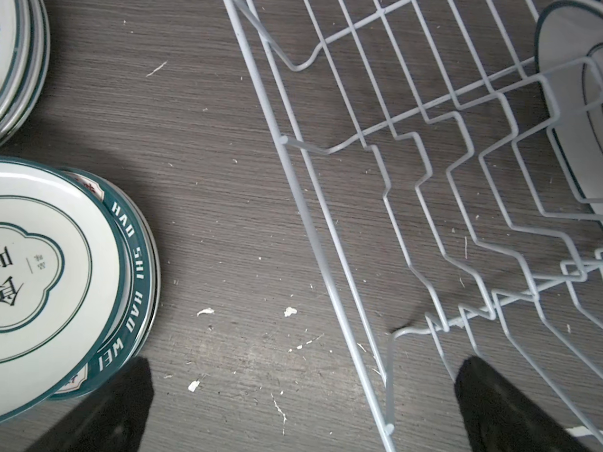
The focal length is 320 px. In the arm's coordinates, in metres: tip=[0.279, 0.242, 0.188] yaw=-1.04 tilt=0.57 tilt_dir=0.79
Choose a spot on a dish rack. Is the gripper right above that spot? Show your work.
Dish rack: pixel (487, 48)
Spot straight below the gripper: (345, 274)
Gap right in the picture ~ 0.115 m
Gap up in the picture ~ 0.175 m
Picture right, in the arm's axes = (cos(yaw), sin(yaw)) = (cos(-1.04), sin(-1.04)) = (0.506, -0.862)
Picture up, in the arm's axes = (-sin(yaw), cos(yaw)) = (0.862, 0.506)
Move = gap right * picture right + gap up * picture up = 0.115 * (0.506, -0.862) + 0.175 * (0.862, 0.506) = (0.209, -0.011) m
New position = tip + move = (0.279, 0.242) + (0.209, -0.011) = (0.488, 0.231) m
Distance to move = sqrt(0.209**2 + (-0.011)**2) = 0.209 m
Lined up (within 0.02 m)? 0.209 >= 0.02, so no
